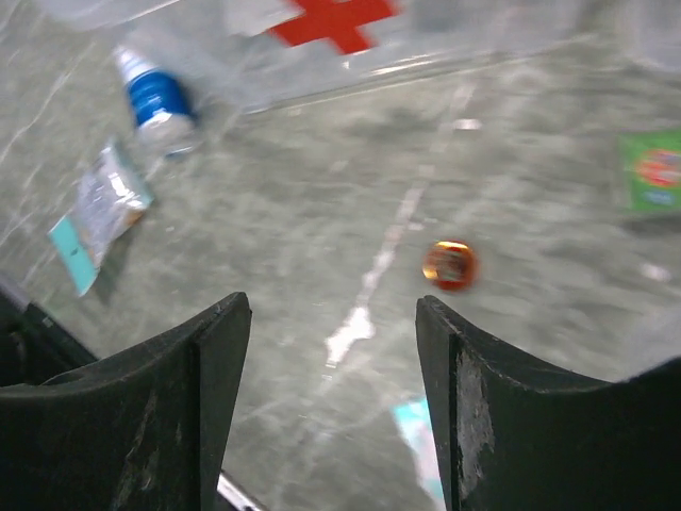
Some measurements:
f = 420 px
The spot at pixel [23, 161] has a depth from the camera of 36.1 centimetres.
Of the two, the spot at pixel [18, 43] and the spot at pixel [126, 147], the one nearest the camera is the spot at pixel [126, 147].
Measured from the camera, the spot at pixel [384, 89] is 23.8 centimetres away.
